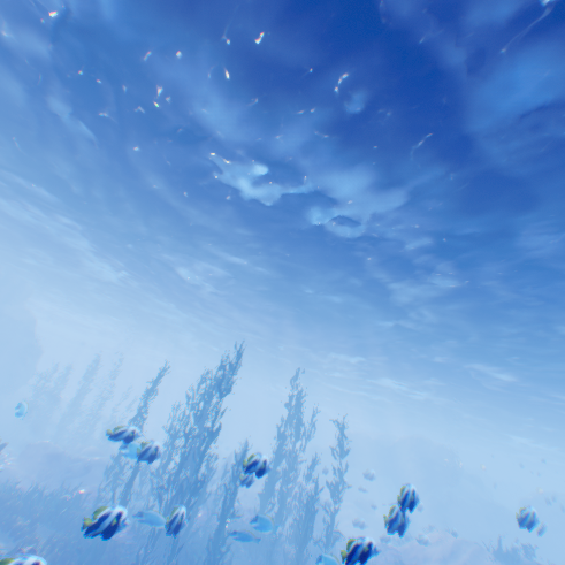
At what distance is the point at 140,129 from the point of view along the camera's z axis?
11448 mm

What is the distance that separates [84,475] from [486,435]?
44.7 m

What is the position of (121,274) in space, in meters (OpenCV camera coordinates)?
(-11.07, -0.68, 26.59)

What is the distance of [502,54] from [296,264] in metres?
11.6

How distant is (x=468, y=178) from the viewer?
9166 mm

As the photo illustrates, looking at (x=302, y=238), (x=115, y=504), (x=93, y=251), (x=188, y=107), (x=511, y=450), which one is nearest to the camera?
(x=115, y=504)

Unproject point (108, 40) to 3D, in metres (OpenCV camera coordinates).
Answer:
(-4.10, -5.78, 8.78)

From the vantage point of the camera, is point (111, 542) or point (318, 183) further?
point (111, 542)

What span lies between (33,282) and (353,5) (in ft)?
133

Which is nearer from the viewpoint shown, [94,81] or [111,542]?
[94,81]

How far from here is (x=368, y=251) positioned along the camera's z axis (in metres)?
14.0

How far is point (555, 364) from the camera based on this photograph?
738 inches

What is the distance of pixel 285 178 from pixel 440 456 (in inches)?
1519

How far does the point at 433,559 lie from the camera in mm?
19308

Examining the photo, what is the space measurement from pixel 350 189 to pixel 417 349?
15.4 metres

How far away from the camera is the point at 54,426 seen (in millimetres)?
36818

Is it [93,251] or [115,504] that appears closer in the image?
[115,504]

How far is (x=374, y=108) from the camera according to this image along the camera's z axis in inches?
321

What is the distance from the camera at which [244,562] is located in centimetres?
1671

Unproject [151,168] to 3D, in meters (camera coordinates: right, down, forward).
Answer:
(-4.61, -4.10, 13.27)

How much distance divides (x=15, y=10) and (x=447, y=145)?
10.7 metres

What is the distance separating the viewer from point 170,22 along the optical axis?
783 centimetres

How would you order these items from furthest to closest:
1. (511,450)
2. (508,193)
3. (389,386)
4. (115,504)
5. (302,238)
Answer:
(511,450) → (389,386) → (302,238) → (508,193) → (115,504)
